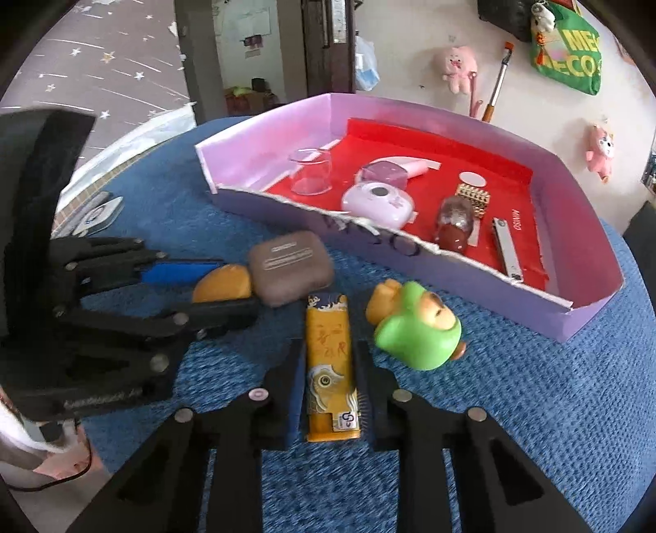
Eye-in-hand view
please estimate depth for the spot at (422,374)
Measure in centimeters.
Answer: Approx. 11.4cm
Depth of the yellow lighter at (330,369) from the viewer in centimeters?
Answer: Approx. 10.9cm
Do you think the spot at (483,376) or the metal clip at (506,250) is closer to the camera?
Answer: The spot at (483,376)
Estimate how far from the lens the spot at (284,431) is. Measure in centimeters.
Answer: Approx. 6.7cm
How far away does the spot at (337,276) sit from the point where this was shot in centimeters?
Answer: Approx. 15.5cm
